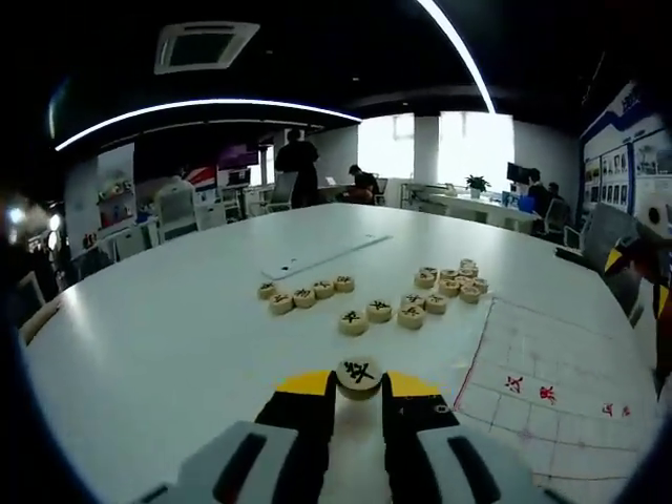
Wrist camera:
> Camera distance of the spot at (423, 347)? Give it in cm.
18.2 centimeters
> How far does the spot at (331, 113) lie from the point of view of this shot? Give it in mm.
4266 millimeters
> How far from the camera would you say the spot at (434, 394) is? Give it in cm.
8.2 centimeters
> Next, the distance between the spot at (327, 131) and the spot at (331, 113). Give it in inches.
57.0 inches
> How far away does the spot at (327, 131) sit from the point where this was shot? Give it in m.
5.625 meters
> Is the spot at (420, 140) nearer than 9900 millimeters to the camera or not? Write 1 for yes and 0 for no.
1
